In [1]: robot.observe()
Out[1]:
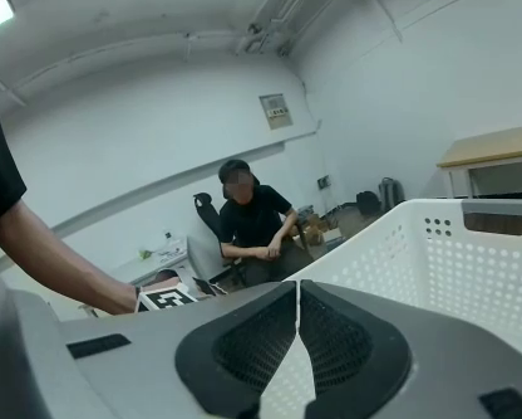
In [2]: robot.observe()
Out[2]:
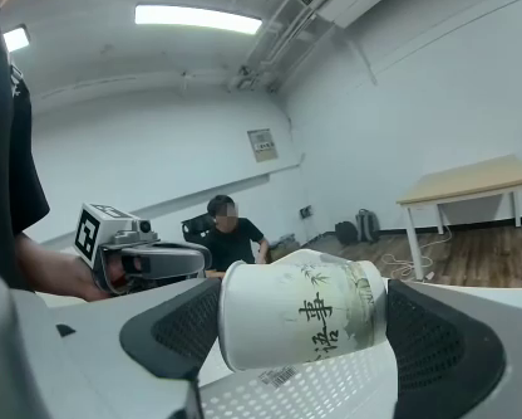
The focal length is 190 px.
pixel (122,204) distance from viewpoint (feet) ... 7.5
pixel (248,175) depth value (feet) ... 10.0
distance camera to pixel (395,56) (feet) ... 4.8
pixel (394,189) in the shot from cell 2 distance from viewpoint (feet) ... 6.9
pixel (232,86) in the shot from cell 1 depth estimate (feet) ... 8.2
